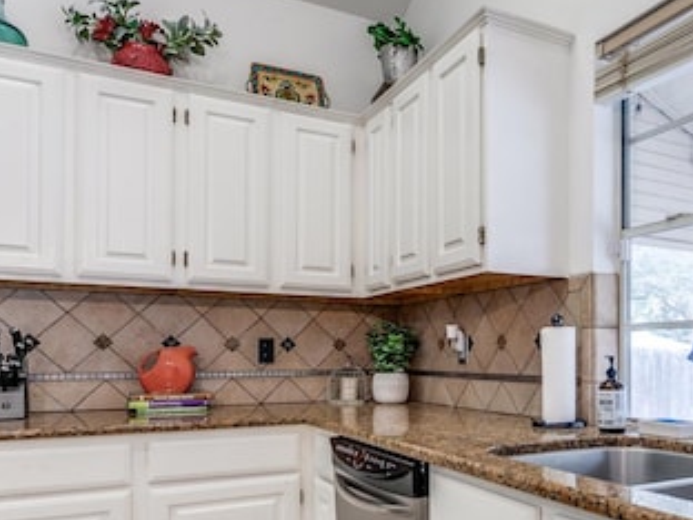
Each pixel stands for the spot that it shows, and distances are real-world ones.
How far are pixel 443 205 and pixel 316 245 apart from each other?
2.63ft

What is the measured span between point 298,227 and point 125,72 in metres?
0.84

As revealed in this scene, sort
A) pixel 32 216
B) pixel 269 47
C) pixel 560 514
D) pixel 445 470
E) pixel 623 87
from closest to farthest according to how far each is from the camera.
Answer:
pixel 560 514 → pixel 445 470 → pixel 623 87 → pixel 32 216 → pixel 269 47

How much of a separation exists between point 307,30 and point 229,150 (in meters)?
0.89

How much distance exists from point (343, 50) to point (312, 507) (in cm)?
220

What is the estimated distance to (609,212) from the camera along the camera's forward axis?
7.05ft

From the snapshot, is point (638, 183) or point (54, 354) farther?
point (54, 354)

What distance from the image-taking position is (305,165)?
3.03 meters

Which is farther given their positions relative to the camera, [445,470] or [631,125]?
[631,125]

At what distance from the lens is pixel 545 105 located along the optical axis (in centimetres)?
224

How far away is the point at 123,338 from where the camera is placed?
9.86ft

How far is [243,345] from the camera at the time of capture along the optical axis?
3.16 metres

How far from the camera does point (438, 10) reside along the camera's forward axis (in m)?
3.19

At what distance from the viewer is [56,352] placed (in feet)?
9.58

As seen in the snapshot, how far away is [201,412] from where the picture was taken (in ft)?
8.93

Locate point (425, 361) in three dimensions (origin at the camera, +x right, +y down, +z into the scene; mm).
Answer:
(374, 473, 3090)

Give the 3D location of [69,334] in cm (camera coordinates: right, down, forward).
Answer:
(-107, 32, 294)

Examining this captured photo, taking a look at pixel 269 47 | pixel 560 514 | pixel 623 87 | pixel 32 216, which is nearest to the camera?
pixel 560 514

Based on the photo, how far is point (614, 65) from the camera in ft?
6.87

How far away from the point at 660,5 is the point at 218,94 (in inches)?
67.9

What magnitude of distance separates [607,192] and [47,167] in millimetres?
1970

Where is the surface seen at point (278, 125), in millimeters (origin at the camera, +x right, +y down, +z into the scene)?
(-255, -549, 3012)

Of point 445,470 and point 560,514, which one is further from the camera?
point 445,470
